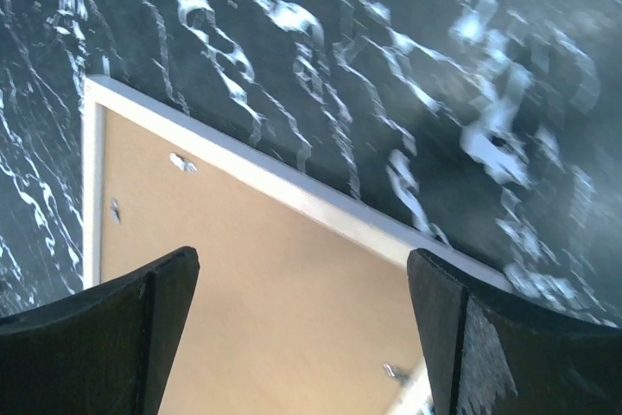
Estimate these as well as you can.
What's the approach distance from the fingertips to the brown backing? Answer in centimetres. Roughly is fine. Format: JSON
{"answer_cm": 4}
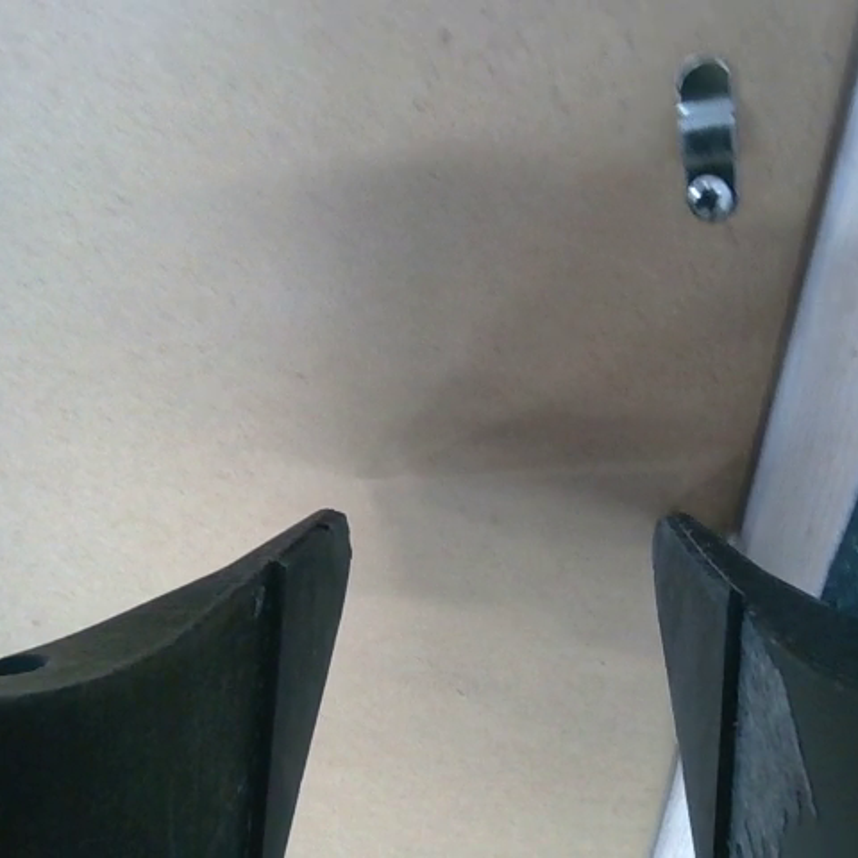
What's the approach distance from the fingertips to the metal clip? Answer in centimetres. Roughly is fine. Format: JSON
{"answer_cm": 3}
